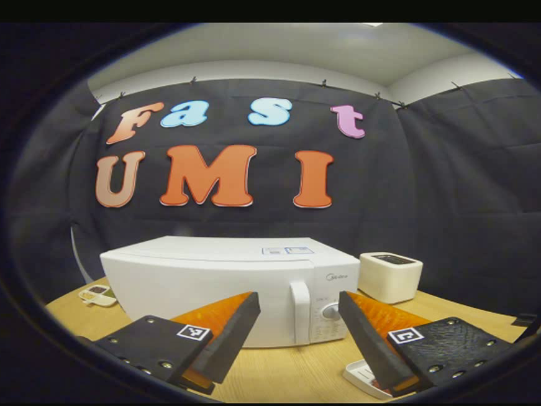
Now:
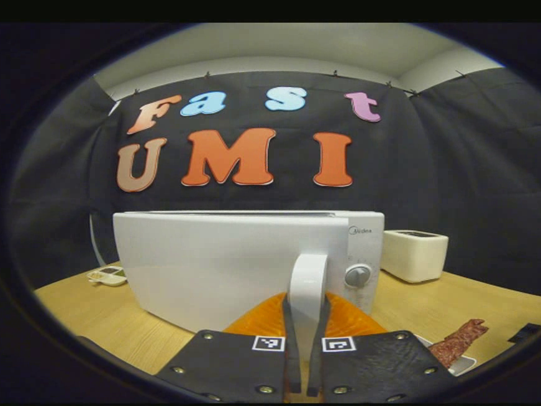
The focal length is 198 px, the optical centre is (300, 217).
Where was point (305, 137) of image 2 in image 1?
[287, 156]
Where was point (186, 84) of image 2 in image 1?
[169, 90]
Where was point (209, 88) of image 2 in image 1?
[192, 96]
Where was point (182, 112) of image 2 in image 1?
[162, 123]
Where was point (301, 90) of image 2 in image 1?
[286, 102]
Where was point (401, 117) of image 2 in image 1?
[386, 133]
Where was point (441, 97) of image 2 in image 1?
[430, 111]
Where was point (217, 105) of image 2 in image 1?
[199, 116]
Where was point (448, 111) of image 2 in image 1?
[434, 127]
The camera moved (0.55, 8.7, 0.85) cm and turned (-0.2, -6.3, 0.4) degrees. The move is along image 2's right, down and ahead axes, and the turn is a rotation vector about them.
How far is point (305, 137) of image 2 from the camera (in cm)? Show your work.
Match in image 1: (287, 156)
Lens distortion: too large to triangulate
Depth ≈ 75.5 cm
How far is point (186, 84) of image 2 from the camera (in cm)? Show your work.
Match in image 1: (169, 90)
Lens distortion: too large to triangulate
Depth ≈ 69.6 cm
